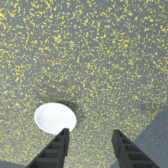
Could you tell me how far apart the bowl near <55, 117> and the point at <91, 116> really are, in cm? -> 10.0 cm
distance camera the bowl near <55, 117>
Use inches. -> 11.4 in
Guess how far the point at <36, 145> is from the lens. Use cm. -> 34.7 cm
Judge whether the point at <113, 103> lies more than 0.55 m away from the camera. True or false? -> False
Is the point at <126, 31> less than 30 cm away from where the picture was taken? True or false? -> True
